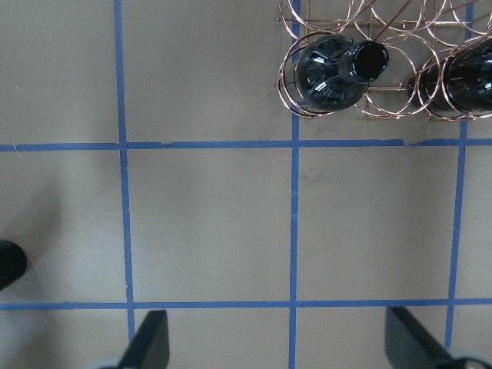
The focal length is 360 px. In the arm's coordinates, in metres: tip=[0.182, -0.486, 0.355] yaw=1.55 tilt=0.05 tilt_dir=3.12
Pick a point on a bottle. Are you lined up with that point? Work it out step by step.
Bottle: pixel (335, 69)
Where the gripper would land: (256, 208)
Offset right in the picture ≈ 0.068 m
Offset up in the picture ≈ 0.146 m
Picture right, in the arm's axes = (cos(yaw), sin(yaw)) = (cos(1.55), sin(1.55)) = (0.021, 1.000)
Picture up, in the arm's axes = (-sin(yaw), cos(yaw)) = (-1.000, 0.021)
Move = offset right × picture right + offset up × picture up = 0.068 × (0.021, 1.000) + 0.146 × (-1.000, 0.021) = (-0.145, 0.071) m
New position = tip + move = (0.182, -0.486) + (-0.145, 0.071) = (0.037, -0.415) m
Distance to move = √((-0.145)² + 0.071²) = 0.161 m
Lined up (within 0.02 m)? 0.161 ≥ 0.02, so no
